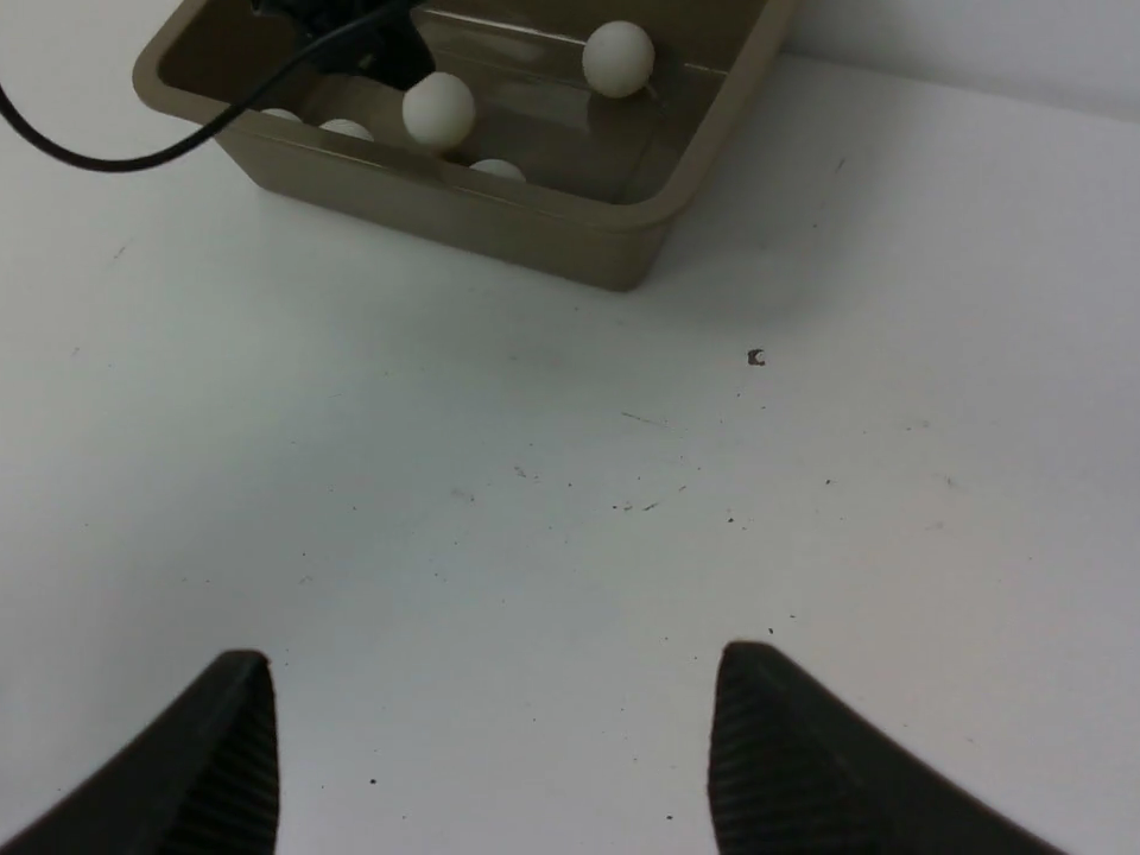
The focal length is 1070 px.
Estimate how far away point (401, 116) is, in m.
0.64
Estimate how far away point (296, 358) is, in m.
0.56
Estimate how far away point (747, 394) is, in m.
0.51
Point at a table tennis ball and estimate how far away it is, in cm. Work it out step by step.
Position in the image: (618, 49)
Opposite edges: (582, 59), (653, 59)
Size in the image = 653 - 582 = 71 px
Physical size ≈ 3.9 cm
Depth = focal length · physical size / size in the image = 1070 · 3.9 / 71 = 58.8 cm
